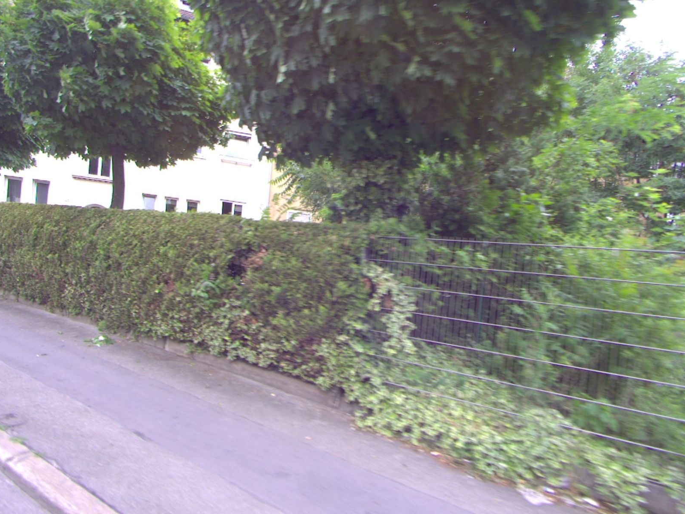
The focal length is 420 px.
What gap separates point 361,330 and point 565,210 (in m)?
3.19

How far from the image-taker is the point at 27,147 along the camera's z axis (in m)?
9.46

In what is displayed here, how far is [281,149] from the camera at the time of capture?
433 centimetres

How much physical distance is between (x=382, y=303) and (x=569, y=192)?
3389mm

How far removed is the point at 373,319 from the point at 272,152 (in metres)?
1.89

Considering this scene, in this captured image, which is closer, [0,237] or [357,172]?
[357,172]

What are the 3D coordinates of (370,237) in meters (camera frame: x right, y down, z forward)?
(0.25, -0.17, 3.78)

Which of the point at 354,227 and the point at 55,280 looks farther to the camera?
the point at 55,280

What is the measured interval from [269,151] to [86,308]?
367cm

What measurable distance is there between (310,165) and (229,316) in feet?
5.66

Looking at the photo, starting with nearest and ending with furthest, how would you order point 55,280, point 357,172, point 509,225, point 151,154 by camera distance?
point 357,172
point 509,225
point 55,280
point 151,154

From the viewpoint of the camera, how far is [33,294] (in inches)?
259

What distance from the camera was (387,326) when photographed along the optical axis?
3612mm

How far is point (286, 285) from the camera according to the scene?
4.00 m

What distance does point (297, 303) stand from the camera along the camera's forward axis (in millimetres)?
3942

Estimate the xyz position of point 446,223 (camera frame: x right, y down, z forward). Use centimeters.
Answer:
(110, -34, 453)

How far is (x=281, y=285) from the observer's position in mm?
4039

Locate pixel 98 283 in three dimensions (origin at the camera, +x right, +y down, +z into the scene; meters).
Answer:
(-3.24, 0.34, 5.50)

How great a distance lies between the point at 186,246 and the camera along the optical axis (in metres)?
4.72

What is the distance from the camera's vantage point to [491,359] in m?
4.14

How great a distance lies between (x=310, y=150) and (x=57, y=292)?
4.72 meters

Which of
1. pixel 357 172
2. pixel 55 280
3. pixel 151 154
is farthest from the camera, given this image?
pixel 151 154

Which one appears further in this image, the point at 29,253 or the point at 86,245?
the point at 29,253
